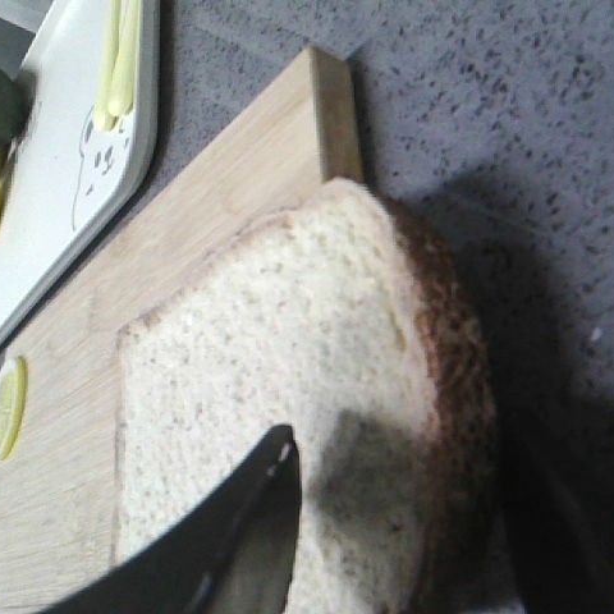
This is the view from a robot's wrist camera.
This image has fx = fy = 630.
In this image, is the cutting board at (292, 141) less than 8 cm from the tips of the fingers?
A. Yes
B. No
B
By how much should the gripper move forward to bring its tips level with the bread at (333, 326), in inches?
1.0 in
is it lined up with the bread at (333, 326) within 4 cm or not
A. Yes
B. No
A
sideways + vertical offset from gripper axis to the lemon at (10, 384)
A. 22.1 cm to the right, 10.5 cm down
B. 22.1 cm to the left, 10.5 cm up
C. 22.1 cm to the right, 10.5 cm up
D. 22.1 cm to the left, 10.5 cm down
D
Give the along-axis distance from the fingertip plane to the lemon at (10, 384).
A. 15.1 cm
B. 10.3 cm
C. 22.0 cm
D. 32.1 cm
C
